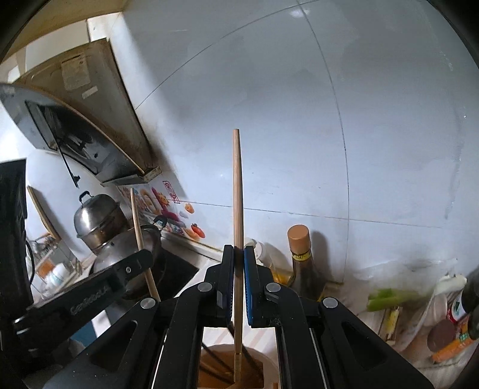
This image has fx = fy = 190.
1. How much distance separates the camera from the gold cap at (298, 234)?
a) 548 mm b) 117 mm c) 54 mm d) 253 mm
d)
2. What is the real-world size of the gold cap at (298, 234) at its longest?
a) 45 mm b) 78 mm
a)
